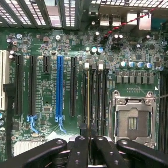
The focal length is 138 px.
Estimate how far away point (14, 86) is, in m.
0.20
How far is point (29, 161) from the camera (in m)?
0.08
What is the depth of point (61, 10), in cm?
15.7
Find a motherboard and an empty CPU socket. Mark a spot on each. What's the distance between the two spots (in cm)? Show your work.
Motherboard: at (49, 42), depth: about 21.1 cm
Empty CPU socket: at (132, 120), depth: about 21.7 cm
Offset across the image: about 17.9 cm
Depth offset = 21.7 - 21.1 = 0.6 cm
Straight-line distance = sqrt(offset across the image^2 + depth offset^2) = sqrt(17.9^2 + 0.6^2) = 17.9 cm
